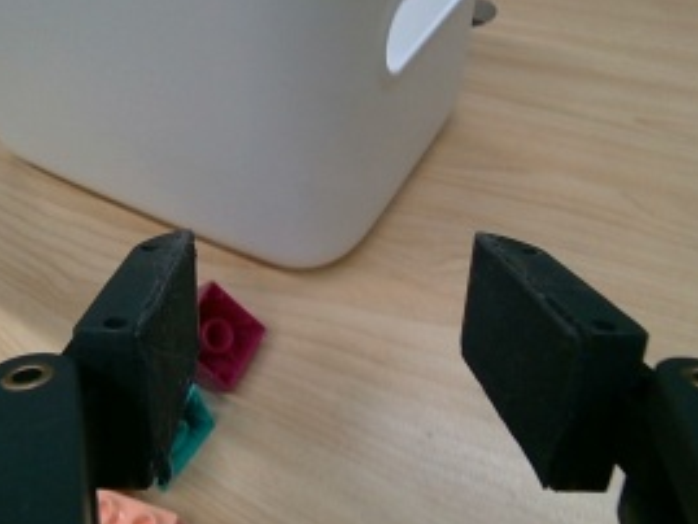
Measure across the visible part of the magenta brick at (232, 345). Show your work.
Real size ≈ 3.7 cm
Edge pixels: (232, 297), (232, 390)
Size in pixels = 390 - 297 = 93 px
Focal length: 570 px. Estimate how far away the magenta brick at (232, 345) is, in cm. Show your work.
Depth = focal length * real size / size in pixels = 570 * 3.7 / 93 = 22.7 cm
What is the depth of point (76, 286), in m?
0.276
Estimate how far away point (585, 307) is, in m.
0.075
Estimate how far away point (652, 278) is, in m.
0.239
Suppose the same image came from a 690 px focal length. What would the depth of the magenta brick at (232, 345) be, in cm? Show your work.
Depth = focal length * real size / size in pixels = 690 * 3.7 / 93 = 27.5 cm
